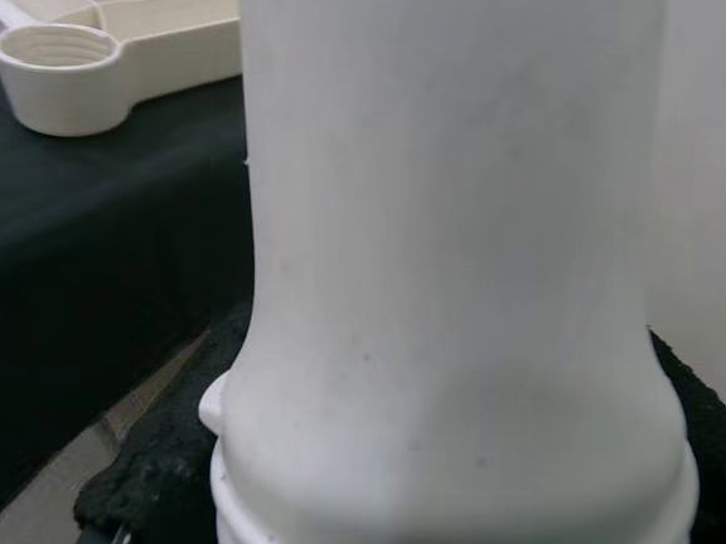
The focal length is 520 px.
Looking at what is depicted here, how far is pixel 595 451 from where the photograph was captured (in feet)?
0.192

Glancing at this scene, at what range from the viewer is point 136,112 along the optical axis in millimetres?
268

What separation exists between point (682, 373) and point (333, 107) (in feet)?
0.190

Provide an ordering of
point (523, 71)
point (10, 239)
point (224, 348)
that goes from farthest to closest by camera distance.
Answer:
point (10, 239)
point (224, 348)
point (523, 71)

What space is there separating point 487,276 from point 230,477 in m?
0.039

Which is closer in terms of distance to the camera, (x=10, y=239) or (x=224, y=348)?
(x=224, y=348)

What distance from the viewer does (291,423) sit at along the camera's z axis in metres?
0.060

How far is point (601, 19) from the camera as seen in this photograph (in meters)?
0.051

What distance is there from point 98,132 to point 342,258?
0.237m

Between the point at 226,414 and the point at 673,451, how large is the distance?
2.18 inches

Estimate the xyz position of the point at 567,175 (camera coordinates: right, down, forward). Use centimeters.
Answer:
(2.2, -1.0, 5.5)

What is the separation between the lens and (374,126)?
0.178ft

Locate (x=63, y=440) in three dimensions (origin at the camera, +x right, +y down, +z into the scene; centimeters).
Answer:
(-13.8, 7.8, 24.0)

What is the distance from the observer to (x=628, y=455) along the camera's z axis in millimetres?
59

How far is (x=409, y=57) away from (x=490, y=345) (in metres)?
0.032

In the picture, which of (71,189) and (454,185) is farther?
(71,189)

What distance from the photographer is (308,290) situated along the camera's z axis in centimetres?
6.0

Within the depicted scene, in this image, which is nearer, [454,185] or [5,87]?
[454,185]

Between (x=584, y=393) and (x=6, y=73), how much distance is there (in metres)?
0.274

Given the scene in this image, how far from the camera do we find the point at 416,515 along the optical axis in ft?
0.182

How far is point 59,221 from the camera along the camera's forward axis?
207 mm

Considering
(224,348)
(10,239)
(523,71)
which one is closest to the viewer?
(523,71)

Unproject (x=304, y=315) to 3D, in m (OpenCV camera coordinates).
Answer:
(-0.007, 0.005, 0.061)
